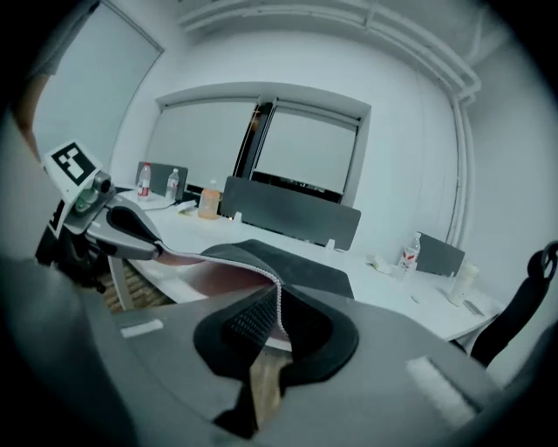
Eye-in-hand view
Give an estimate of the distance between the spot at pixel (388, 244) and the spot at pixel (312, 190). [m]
0.661 m
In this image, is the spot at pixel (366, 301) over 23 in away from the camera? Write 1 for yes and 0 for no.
0
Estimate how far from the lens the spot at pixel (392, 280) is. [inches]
16.9 in
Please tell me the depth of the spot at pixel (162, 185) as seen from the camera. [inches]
31.4 in
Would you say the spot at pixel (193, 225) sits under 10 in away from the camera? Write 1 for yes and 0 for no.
0
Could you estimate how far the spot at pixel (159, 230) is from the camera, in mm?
363 mm
